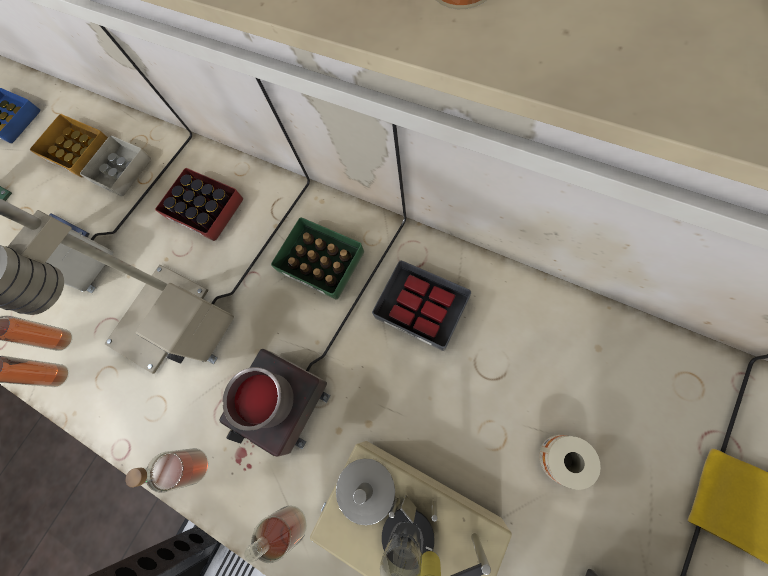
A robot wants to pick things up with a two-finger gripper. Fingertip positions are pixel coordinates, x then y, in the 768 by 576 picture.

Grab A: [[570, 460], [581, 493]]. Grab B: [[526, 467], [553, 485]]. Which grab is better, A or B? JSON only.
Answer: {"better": "A", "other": "finger_hits_object"}

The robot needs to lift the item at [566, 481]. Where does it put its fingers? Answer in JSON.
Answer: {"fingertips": [[564, 490], [568, 463]]}

